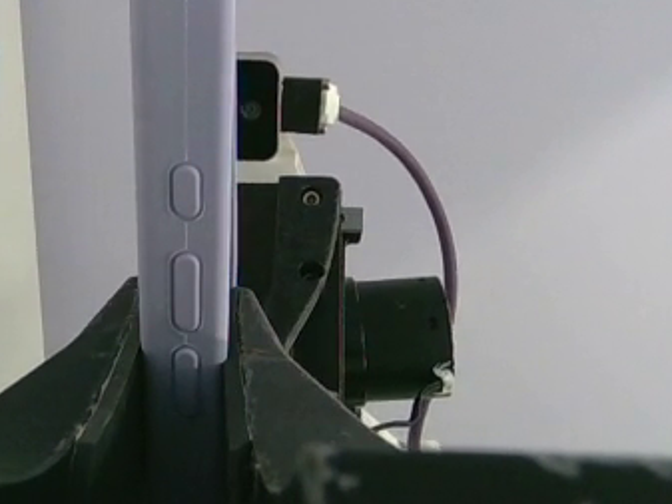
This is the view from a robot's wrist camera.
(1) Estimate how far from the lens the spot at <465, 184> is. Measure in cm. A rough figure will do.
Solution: 89
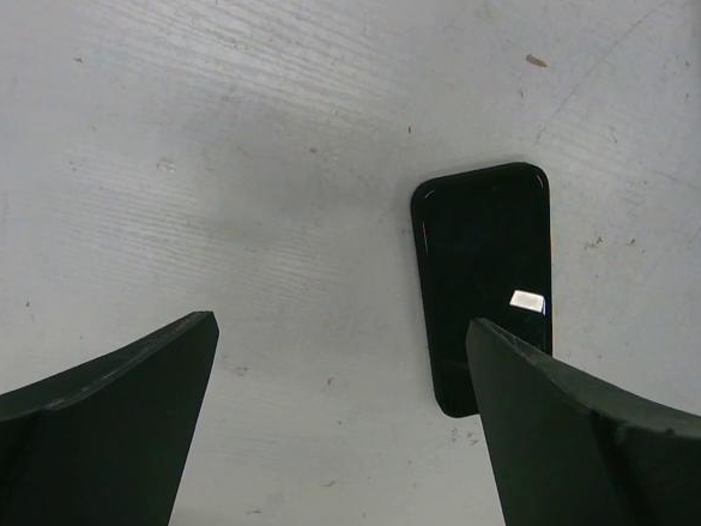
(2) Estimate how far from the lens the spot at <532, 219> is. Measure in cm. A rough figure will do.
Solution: 26
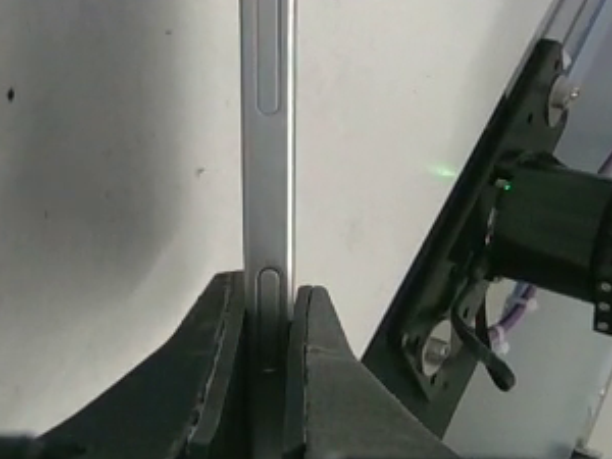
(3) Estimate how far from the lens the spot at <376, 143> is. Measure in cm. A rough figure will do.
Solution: 31
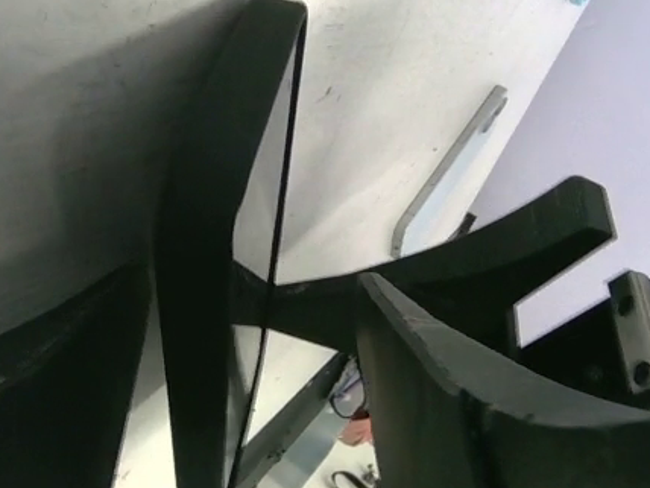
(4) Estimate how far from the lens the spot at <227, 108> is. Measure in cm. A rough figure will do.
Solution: 10
